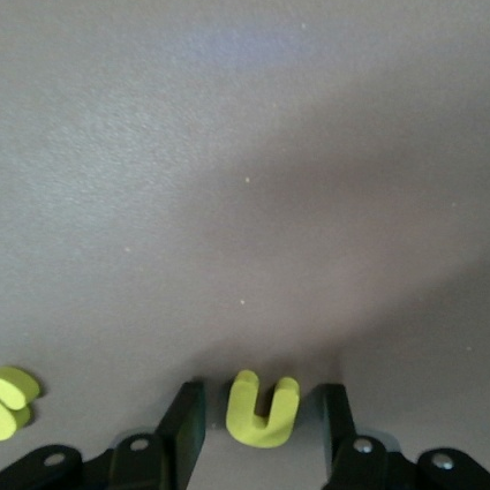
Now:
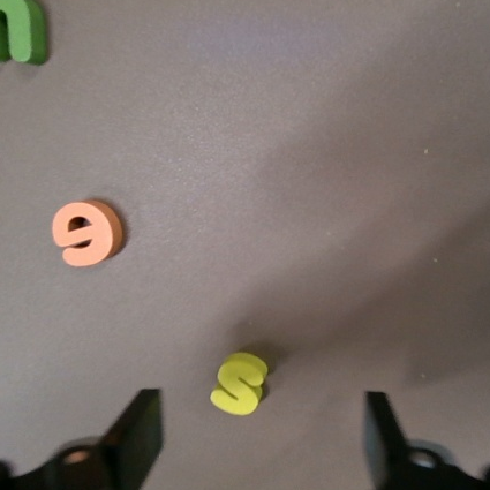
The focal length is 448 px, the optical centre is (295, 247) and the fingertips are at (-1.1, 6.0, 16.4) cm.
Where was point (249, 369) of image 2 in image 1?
[9, 391]
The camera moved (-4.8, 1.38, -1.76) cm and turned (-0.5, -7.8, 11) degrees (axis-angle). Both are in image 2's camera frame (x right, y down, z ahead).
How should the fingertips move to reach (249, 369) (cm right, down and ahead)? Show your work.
In image 1: (9, 391)
Lens distortion: small
With the camera's turn undone = (9, 391) rotated by (0.5, 7.8, -11) degrees = (118, 420)
Disparity in x = 118 - 249 = -131 px
Pixels from centre = 118 - 295 = -177 px
Depth = (focal length × move right - pixels from centre × move ahead) / disparity = (448 × (-4.8) - (-177) × (-1.76)) / (-131) = (-2150.4 - 311.52) / (-131) = -2461.92 / (-131) = 18.8 cm
Right of the camera = (x - centre x) × depth / focal length = (249 - 295) × 18.8 / 448 = -1.9 cm
Down from the camera = (y - centre y) × depth / focal length = (369 - 247) × 18.8 / 448 = 5.1 cm
From the fingertips = (right, down, depth) - fingertips = (-1.9, 5.1, 18.8) - (-1.1, 6.0, 16.4) = (-0.8, -0.9, 2.4) cm
Between the fingers? no
